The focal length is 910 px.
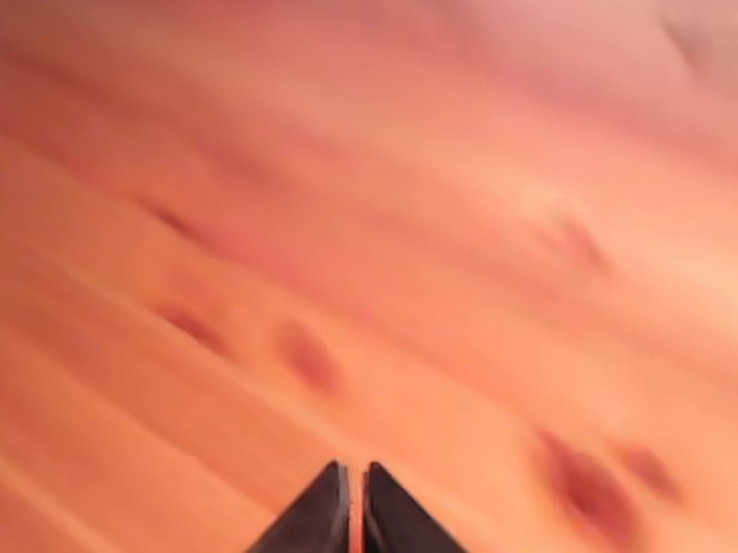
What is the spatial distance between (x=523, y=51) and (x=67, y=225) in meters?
0.273

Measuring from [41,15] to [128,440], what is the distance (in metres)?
0.329

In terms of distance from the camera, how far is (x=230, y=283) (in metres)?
0.429

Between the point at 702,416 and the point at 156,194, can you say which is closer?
the point at 702,416

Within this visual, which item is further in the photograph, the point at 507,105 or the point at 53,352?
the point at 507,105

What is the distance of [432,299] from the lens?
16.47 inches

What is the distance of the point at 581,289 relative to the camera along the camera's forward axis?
420mm

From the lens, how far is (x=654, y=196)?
455mm

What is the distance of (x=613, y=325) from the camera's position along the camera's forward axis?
405 millimetres

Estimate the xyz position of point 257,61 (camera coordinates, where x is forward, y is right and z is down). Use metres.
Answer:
(0.539, -0.066, -0.126)

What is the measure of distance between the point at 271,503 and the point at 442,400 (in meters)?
0.083

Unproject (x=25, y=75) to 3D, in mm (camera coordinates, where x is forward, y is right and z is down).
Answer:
(540, -203, -119)

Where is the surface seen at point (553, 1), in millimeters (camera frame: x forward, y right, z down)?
(565, 111, -167)

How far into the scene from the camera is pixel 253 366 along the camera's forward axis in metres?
0.398

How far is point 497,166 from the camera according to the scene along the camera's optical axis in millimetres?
473

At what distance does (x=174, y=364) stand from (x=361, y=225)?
116mm

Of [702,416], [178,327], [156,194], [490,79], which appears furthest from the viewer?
[490,79]

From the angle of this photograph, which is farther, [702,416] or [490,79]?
[490,79]

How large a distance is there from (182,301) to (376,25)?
23.1 centimetres

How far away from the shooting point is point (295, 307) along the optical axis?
1.372 feet

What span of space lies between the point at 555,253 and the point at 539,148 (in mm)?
73

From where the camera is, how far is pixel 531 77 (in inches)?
20.40

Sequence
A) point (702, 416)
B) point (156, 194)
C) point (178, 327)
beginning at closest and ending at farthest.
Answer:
point (702, 416)
point (178, 327)
point (156, 194)
